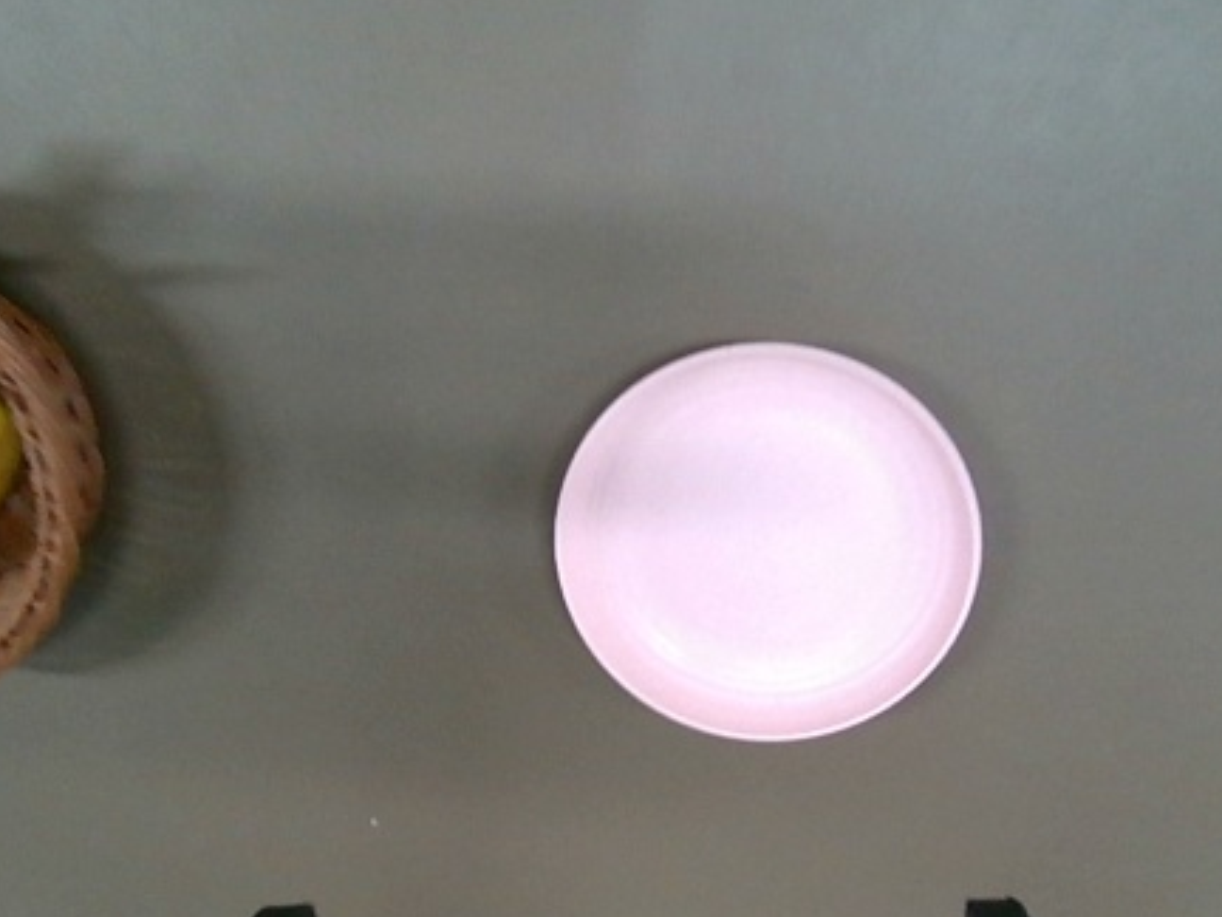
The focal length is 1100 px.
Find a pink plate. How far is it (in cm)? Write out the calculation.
Position in the image: (767, 544)
Endpoints: (620, 394), (914, 689)
Size in the image = √((914 - 620)² + (689 - 394)²) = 416 px
True size ≈ 19.9 cm
Depth = focal length × true size / size in the image = 1100 × 19.9 / 416 = 52.6 cm
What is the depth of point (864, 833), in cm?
58.5
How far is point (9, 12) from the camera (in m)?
0.475
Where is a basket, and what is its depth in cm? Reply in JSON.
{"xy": [18, 451], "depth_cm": 50.0}
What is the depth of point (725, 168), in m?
0.475
